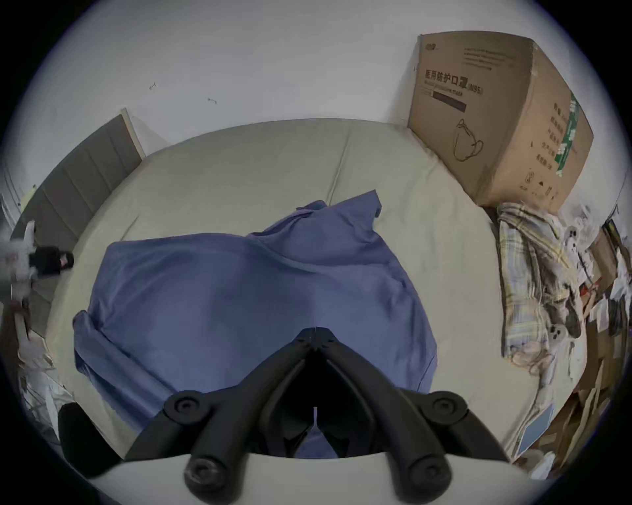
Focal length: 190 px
How far away from the viewer does the spot at pixel (x=165, y=221) sit?
=> 327 millimetres
Under 120 millimetres from the camera, the spot at pixel (x=313, y=266)?
=> No
Please report the distance between the lens and the spot at pixel (x=271, y=344).
=> 193 millimetres
Is the separation between the spot at pixel (x=368, y=162) and the camera under 560 millimetres?
=> Yes
the depth at the spot at pixel (x=322, y=297)?
=> 221 millimetres
